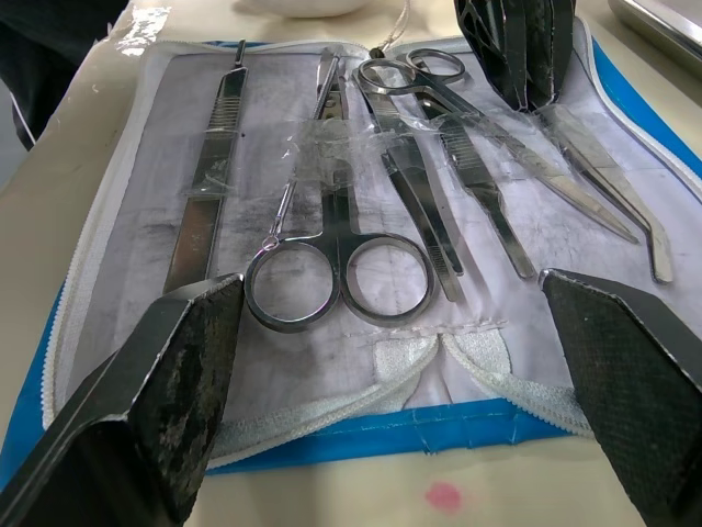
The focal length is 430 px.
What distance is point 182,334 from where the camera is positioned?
6.7cm

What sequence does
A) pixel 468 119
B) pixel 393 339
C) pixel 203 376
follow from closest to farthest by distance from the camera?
pixel 203 376 < pixel 393 339 < pixel 468 119

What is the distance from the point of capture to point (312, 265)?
4.31 inches

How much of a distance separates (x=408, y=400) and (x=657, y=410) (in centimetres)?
4.3

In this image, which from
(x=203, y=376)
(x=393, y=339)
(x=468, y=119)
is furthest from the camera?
(x=468, y=119)

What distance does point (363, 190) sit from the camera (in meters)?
0.124

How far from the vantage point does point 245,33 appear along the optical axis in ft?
0.688

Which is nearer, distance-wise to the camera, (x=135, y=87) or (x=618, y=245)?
(x=618, y=245)

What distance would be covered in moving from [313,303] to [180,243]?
40 millimetres

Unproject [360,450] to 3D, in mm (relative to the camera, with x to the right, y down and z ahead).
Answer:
(2, 37, 84)

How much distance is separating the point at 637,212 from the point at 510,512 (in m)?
0.086

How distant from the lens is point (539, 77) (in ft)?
0.488

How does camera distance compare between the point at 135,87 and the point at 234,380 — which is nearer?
the point at 234,380

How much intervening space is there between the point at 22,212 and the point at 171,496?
0.338 feet

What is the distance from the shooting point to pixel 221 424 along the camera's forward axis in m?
0.083

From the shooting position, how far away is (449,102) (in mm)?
154

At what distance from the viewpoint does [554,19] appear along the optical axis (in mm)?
145

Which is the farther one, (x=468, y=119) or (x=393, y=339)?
(x=468, y=119)

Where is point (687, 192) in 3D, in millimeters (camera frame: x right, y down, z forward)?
(95, -19, 119)

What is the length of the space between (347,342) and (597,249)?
0.069 meters

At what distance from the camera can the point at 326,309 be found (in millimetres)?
100

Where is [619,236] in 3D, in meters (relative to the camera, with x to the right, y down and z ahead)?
(0.071, -0.006, 0.112)

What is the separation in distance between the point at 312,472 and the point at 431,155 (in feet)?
0.316
